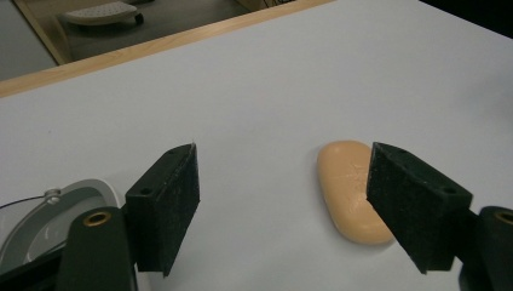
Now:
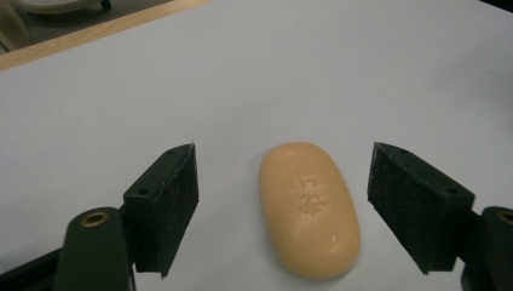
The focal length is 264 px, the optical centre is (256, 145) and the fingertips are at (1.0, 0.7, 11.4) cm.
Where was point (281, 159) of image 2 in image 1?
[337, 152]
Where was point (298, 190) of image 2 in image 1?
[353, 175]
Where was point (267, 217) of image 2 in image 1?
[327, 195]
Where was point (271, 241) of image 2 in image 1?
[330, 213]
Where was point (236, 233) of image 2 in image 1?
[299, 207]
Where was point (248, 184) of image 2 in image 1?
[306, 172]
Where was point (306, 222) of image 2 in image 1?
[362, 198]
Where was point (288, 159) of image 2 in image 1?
[342, 152]
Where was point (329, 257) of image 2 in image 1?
[379, 227]
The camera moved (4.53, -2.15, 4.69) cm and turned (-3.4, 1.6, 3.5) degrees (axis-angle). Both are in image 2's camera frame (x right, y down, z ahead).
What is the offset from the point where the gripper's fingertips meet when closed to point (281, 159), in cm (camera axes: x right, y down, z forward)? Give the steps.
Match in image 1: (337, 152)
Lens distortion: small
Corrected for the turn = (337, 152) rotated by (3.4, -1.6, -3.5) degrees = (329, 132)
Parallax in x = 329 - 281 = 48 px
Pixels from centre = 329 - 256 = 73 px
Depth = (focal length × move right - pixels from centre × move ahead) / parallax = (264 × 4.53 - 73 × 4.69) / 48 = (1195.92 - 342.37) / 48 = 853.55 / 48 = 17.8 cm
Right of the camera = (x - centre x) × depth / focal length = (281 - 256) × 17.8 / 264 = 1.7 cm
Down from the camera = (y - centre y) × depth / focal length = (159 - 145) × 17.8 / 264 = 0.9 cm
Offset = (right, down, depth) - fingertips = (1.7, 0.9, 17.8) - (1.0, 0.7, 11.4) = (0.7, 0.2, 6.4) cm
If I closed now, would that point be between the fingertips? no
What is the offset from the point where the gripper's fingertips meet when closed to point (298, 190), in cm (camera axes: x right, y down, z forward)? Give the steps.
Match in image 1: (353, 175)
Lens distortion: small
Corrected for the turn = (353, 175) rotated by (3.4, -1.6, -3.5) degrees = (345, 153)
Parallax in x = 345 - 298 = 47 px
Pixels from centre = 345 - 256 = 89 px
Depth = (focal length × move right - pixels from centre × move ahead) / parallax = (264 × 4.53 - 89 × 4.69) / 47 = (1195.92 - 417.41) / 47 = 778.51 / 47 = 16.6 cm
Right of the camera = (x - centre x) × depth / focal length = (298 - 256) × 16.6 / 264 = 2.6 cm
Down from the camera = (y - centre y) × depth / focal length = (190 - 145) × 16.6 / 264 = 2.8 cm
Offset = (right, down, depth) - fingertips = (2.6, 2.8, 16.6) - (1.0, 0.7, 11.4) = (1.6, 2.1, 5.2) cm
If I closed now, would that point be between the fingertips? no
